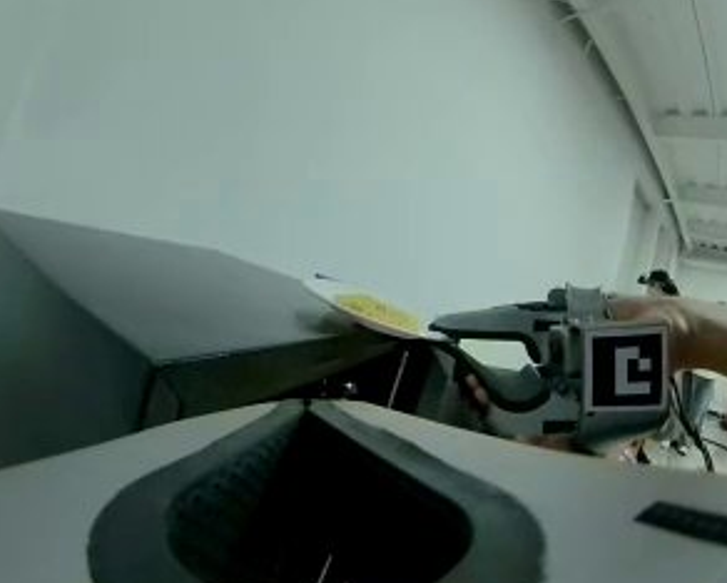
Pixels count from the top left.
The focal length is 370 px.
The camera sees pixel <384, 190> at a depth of 1127 millimetres.
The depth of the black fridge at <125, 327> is 144 millimetres.
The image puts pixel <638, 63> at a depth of 2015 millimetres.
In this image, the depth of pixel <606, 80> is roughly 2130 millimetres.
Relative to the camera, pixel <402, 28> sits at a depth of 1009 millimetres.
